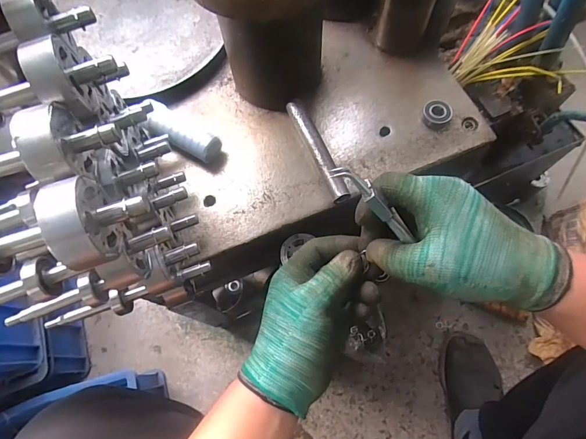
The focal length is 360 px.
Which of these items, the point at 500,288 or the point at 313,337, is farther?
the point at 313,337

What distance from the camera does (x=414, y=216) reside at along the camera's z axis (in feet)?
0.890

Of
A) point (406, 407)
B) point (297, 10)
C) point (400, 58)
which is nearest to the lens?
point (297, 10)

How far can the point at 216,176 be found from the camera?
42.7 centimetres

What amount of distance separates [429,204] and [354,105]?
0.763 feet

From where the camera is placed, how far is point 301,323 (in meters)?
0.279

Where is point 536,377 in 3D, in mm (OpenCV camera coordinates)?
(373, 242, 550)

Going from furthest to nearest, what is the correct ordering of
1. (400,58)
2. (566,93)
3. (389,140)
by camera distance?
(566,93) > (400,58) > (389,140)

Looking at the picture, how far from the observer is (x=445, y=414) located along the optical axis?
0.714m

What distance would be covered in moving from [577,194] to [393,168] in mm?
731

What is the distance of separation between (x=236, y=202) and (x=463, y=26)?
507 mm

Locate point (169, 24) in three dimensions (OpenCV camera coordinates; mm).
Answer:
(-167, -264, 486)

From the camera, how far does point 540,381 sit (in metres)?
0.547

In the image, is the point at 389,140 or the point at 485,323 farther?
the point at 485,323

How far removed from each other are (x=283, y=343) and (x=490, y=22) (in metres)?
0.533

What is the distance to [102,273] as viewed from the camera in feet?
0.784

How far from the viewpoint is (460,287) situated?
0.815 feet

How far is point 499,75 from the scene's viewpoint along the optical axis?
21.45 inches

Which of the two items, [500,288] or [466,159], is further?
[466,159]

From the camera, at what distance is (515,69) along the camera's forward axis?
52.8 cm

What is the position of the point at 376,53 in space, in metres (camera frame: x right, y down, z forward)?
(0.112, -0.222, 0.482)

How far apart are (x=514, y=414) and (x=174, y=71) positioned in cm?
70.9

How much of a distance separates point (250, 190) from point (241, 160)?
0.138 feet
